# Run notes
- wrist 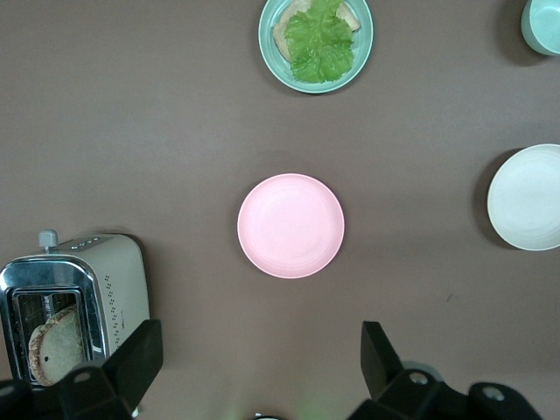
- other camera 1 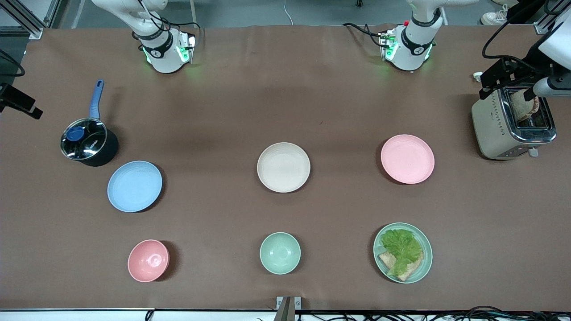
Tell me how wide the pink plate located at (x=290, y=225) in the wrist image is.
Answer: 20.1 cm.
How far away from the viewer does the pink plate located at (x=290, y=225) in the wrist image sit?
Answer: 65.0 cm.
